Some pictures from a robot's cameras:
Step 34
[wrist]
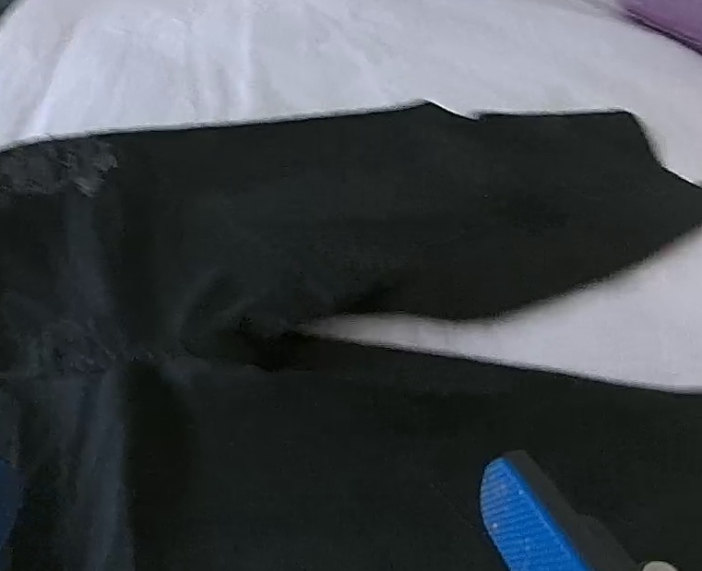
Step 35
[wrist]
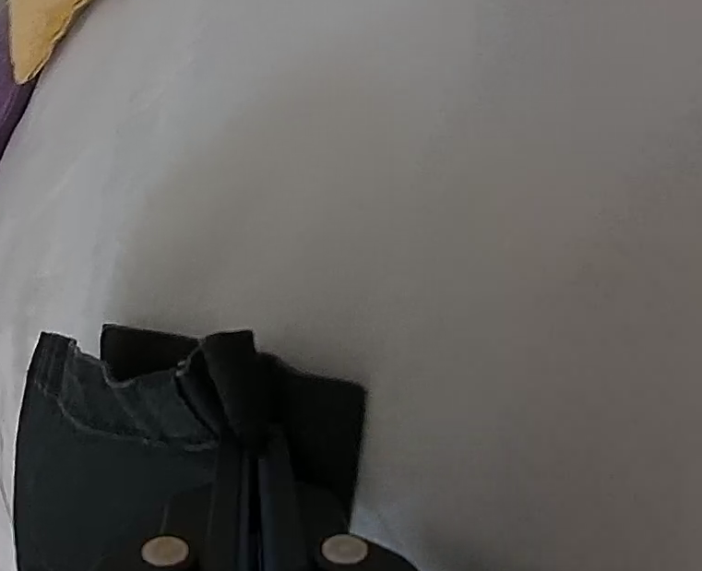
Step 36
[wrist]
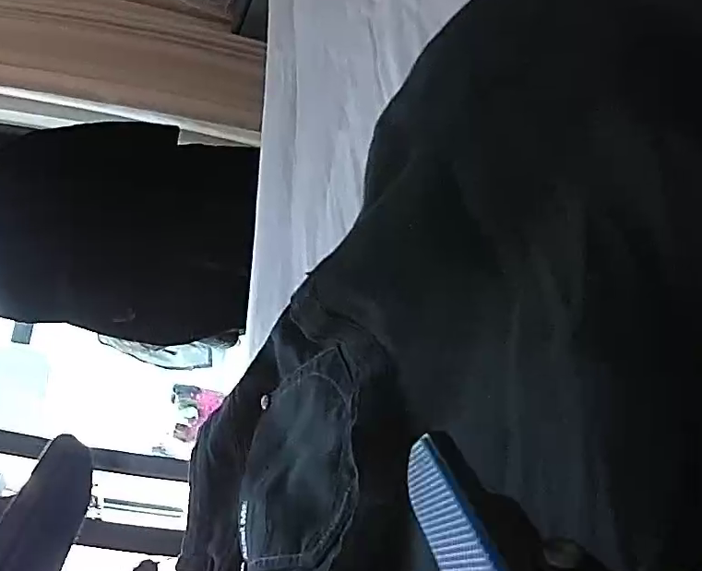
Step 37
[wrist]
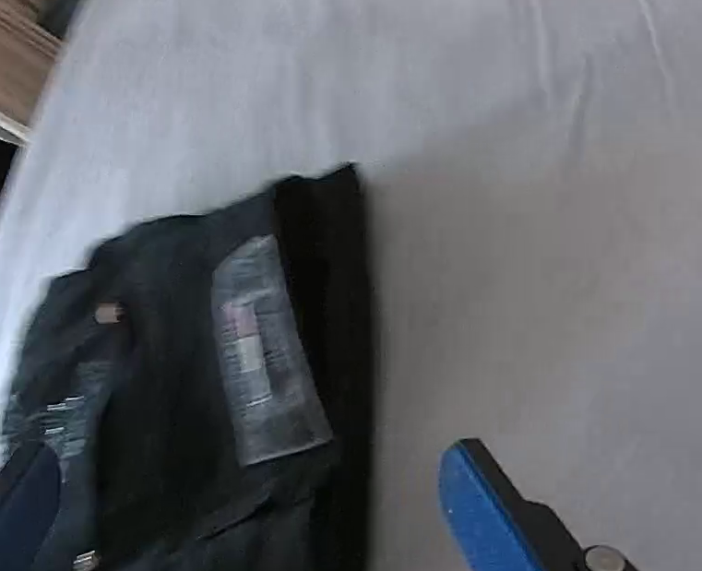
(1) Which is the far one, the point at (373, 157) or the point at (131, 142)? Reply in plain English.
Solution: The point at (131, 142) sits farther back.
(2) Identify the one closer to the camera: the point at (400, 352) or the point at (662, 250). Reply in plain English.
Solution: The nearer one is the point at (662, 250).
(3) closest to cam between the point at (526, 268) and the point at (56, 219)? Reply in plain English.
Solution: The point at (526, 268).
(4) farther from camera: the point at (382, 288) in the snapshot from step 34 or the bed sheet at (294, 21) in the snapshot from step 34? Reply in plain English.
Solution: Farther: the bed sheet at (294, 21) in the snapshot from step 34
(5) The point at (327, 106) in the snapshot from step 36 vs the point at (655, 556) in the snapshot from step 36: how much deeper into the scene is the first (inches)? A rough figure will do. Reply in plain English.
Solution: That's about 14 inches.
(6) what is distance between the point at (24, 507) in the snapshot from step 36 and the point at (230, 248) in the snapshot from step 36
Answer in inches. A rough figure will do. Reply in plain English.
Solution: Close to 43 inches.
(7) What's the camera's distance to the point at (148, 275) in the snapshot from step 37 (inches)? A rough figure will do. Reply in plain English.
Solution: 10 inches or so.
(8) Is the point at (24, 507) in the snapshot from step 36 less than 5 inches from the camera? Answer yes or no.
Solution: yes
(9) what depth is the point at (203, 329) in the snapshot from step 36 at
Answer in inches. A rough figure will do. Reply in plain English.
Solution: Close to 45 inches.
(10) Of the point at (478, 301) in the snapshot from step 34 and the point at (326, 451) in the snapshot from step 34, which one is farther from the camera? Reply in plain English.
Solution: the point at (478, 301) in the snapshot from step 34
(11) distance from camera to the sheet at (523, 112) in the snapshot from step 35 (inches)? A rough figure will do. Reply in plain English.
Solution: It's about 5 inches away.
